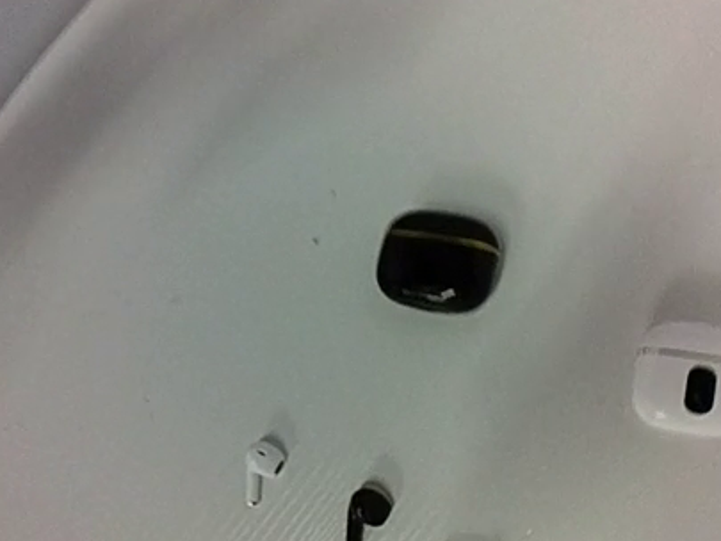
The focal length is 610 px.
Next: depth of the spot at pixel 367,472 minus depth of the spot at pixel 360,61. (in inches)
About -3.1 inches
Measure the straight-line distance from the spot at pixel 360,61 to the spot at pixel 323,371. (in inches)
About 7.0 inches
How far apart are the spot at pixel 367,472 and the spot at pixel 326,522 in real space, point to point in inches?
About 1.2 inches
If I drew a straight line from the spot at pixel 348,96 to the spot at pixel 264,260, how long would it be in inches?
About 4.1 inches
